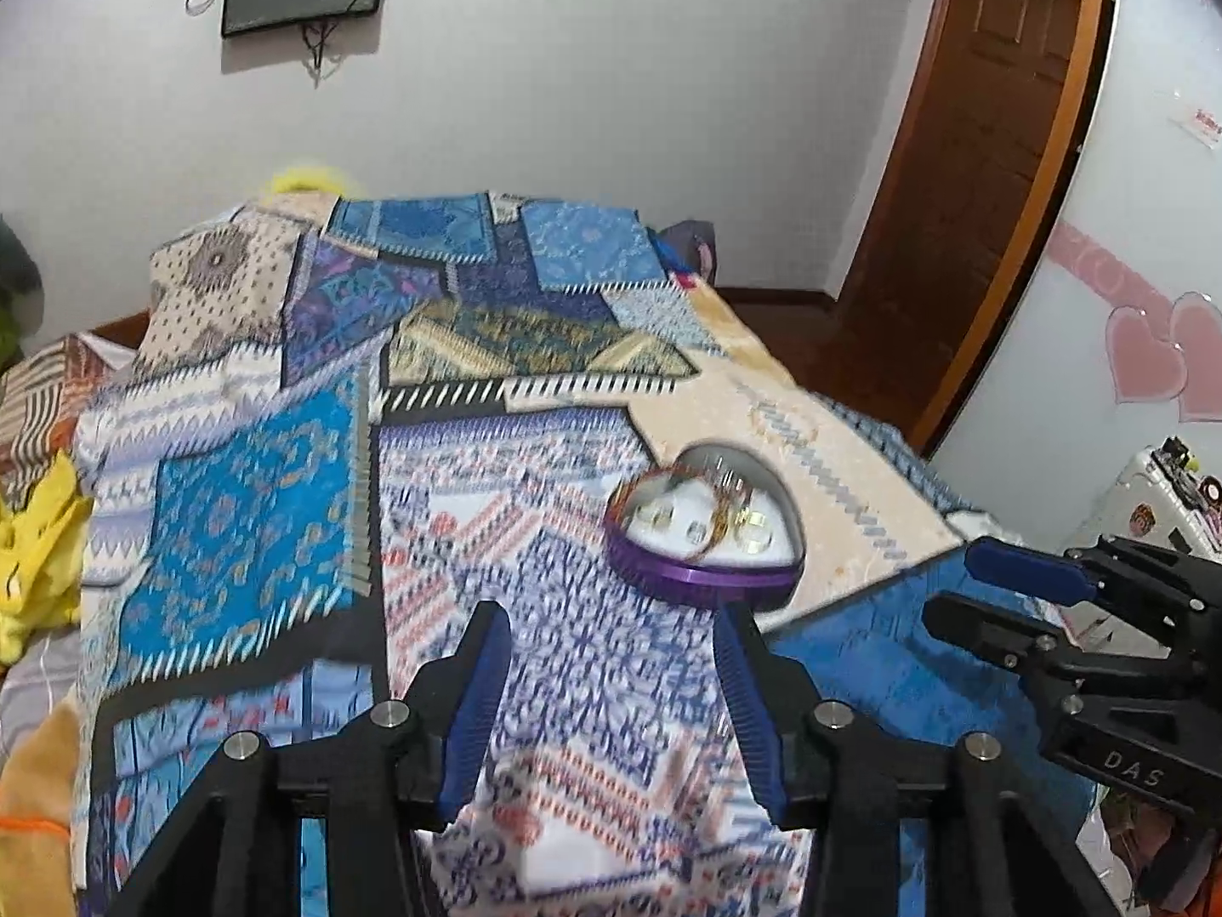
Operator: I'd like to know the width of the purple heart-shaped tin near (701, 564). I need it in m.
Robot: 0.098
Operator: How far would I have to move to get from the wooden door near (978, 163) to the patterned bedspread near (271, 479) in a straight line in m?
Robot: 2.091
